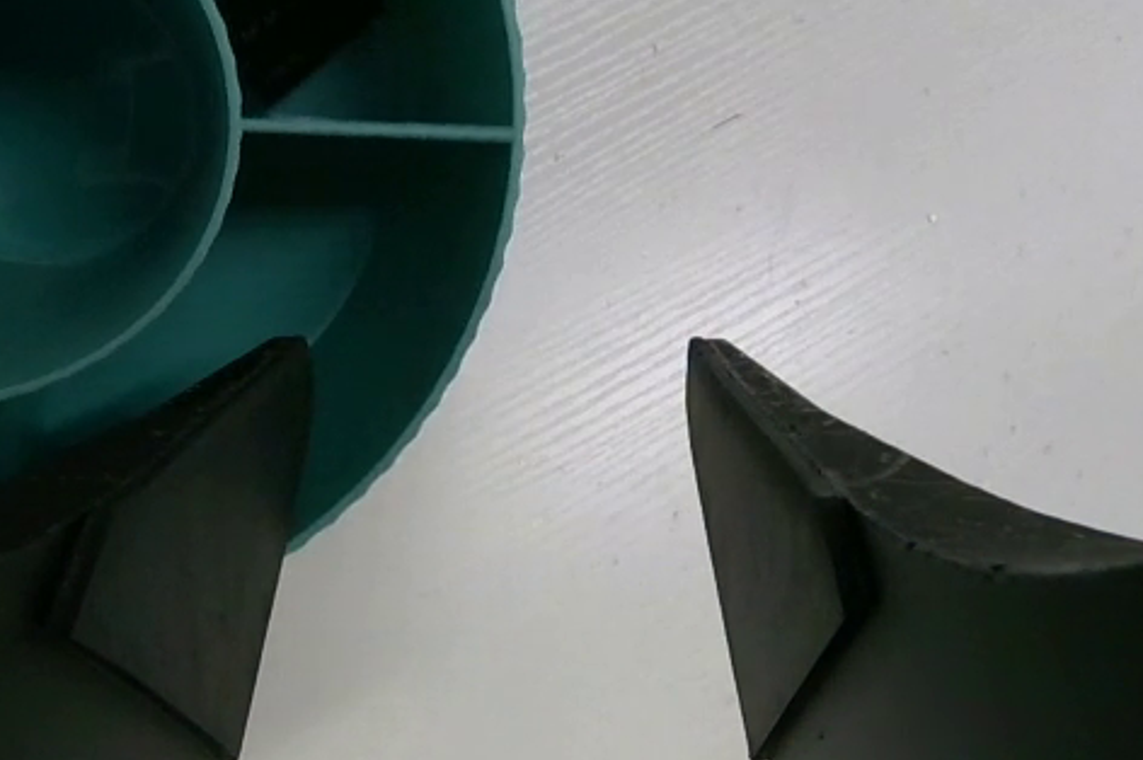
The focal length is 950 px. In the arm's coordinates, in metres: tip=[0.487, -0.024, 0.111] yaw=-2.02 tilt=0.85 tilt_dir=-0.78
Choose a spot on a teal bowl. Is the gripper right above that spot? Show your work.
Teal bowl: pixel (364, 223)
Spot straight below the gripper: (491, 357)
Gap right in the image ≈ -0.009 m
Gap up in the image ≈ 0.019 m
Image right, in the arm's axes = (cos(yaw), sin(yaw)) = (cos(-2.02), sin(-2.02)) = (-0.434, -0.901)
Image up, in the arm's axes = (-sin(yaw), cos(yaw)) = (0.901, -0.434)
Move = gap right * image right + gap up * image up = -0.009 * (-0.434, -0.901) + 0.019 * (0.901, -0.434) = (0.021, 0.000) m
New position = tip + move = (0.487, -0.024) + (0.021, 0.000) = (0.508, -0.024) m
Distance to move = sqrt(0.021^2 + 0.000^2) = 0.021 m
Lined up (within 0.02 m)? 0.021 >= 0.02, so no
